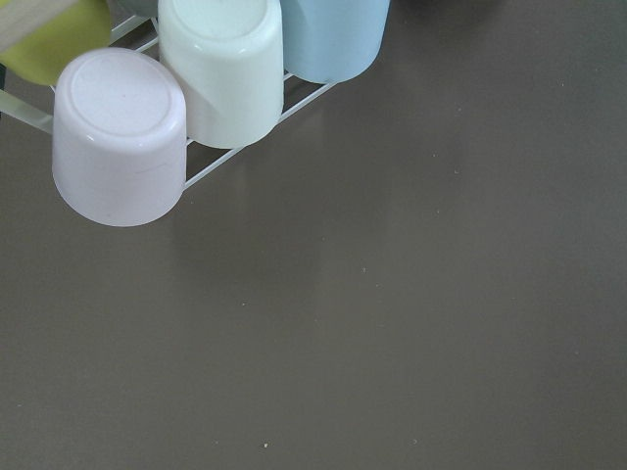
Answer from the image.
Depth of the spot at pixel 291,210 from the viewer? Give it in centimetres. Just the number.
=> 37.5
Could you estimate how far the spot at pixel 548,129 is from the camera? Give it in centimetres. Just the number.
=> 38.6
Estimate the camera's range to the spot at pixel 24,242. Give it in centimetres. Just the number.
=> 36.4
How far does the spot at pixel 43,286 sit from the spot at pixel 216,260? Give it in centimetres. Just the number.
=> 13.9
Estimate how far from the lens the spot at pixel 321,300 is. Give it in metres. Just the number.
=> 0.377
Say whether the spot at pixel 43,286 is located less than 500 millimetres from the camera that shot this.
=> Yes.
